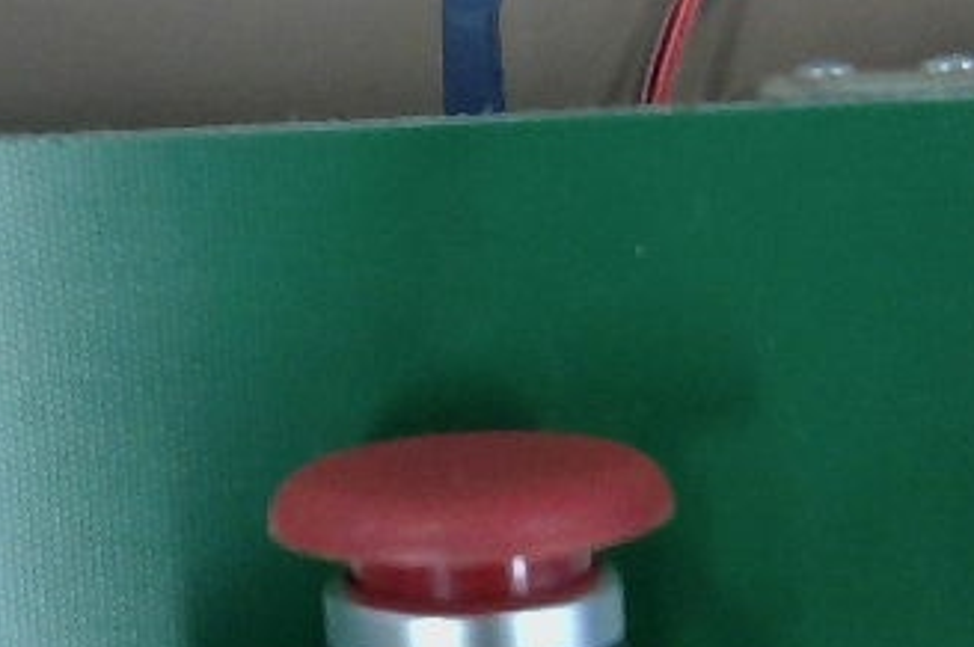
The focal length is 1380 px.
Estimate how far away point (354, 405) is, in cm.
15.6
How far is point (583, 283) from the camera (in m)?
0.153
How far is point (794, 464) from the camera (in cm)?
15.4
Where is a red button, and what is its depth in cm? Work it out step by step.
Location: (479, 520)
Opposite edges: (271, 532), (672, 511)
Span in pixels = √((672 - 271)² + (532 - 511)²) = 402 px
Physical span ≈ 4.1 cm
Depth = focal length · physical span / span in pixels = 1380 · 4.1 / 402 = 14.1 cm
